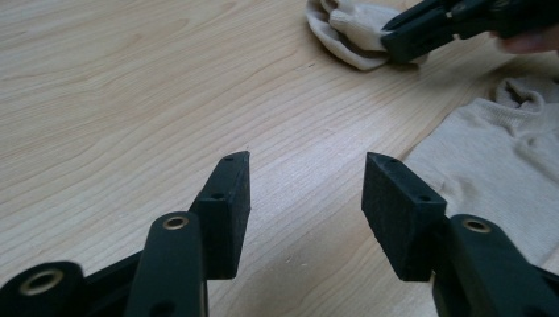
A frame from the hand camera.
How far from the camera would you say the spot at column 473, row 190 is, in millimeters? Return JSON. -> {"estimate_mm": 155}
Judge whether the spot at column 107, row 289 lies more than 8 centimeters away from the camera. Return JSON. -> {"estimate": false}
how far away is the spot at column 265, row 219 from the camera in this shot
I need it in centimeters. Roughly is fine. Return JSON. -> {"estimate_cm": 15}
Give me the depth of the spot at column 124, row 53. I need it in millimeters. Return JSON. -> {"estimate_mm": 225}
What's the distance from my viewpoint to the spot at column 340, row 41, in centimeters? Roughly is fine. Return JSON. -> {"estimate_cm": 21}
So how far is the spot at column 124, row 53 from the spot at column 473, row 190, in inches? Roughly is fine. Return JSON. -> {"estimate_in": 10}
